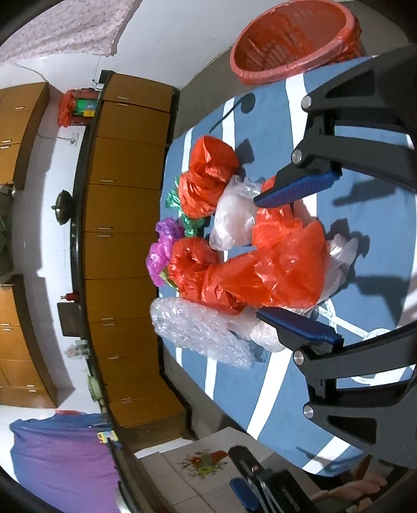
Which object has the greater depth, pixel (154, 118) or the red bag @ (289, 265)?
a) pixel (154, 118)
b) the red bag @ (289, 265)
a

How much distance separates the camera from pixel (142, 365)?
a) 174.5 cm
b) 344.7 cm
a

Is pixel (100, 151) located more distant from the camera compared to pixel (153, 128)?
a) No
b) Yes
a

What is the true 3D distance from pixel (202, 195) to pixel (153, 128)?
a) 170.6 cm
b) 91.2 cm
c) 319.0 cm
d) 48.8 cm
a

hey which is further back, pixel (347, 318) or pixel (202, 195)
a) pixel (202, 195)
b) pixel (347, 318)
a

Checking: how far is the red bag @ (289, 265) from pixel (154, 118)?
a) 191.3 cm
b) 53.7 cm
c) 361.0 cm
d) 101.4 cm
a

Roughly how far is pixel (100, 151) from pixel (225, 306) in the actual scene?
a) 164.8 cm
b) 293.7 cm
a

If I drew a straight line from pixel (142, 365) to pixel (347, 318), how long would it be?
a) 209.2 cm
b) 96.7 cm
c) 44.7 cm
a

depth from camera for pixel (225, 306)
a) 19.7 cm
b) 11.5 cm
a

